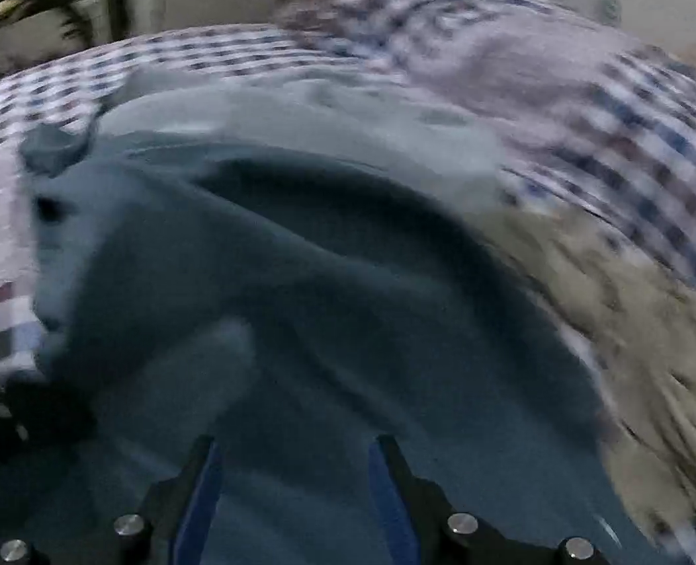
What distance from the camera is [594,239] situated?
0.326 meters

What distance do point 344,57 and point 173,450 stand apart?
23.17 inches

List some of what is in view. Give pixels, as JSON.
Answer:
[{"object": "teal shirt", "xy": [304, 293]}]

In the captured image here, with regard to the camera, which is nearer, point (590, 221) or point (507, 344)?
point (507, 344)

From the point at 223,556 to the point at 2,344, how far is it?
0.170 metres

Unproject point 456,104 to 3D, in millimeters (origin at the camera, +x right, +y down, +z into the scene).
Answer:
(155, -251, 521)

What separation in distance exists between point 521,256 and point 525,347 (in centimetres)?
12.9

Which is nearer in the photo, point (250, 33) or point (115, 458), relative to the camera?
point (115, 458)

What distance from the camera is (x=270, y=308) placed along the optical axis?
177mm

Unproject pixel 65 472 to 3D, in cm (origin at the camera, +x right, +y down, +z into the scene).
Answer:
(-12.6, 8.3, 13.7)

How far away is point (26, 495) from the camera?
122mm

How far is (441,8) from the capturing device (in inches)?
20.44

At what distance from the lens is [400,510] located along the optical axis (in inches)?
3.15

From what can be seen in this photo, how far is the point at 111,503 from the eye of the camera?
13.5 cm

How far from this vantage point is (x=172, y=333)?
16.4 cm

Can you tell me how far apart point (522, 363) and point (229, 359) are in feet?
0.494

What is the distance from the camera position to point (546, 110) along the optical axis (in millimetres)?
443

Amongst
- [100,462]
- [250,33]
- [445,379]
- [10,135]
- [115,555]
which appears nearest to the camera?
[115,555]
